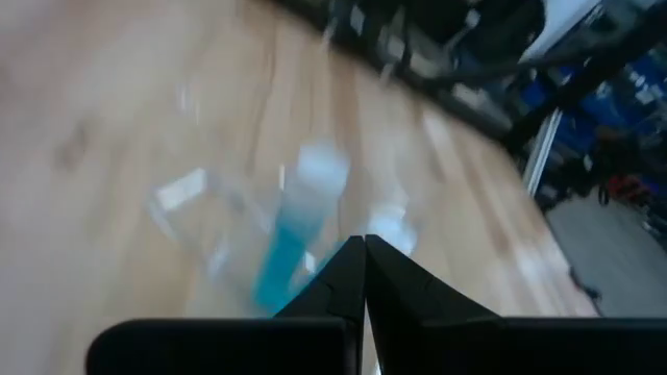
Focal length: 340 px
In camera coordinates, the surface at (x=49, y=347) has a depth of 133 mm.
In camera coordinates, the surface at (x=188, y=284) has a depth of 177 mm.
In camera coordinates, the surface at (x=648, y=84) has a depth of 3959 mm.
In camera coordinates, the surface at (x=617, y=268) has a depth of 3143 mm.
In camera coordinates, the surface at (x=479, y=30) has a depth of 2780 mm.
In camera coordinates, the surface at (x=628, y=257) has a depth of 3520 mm.
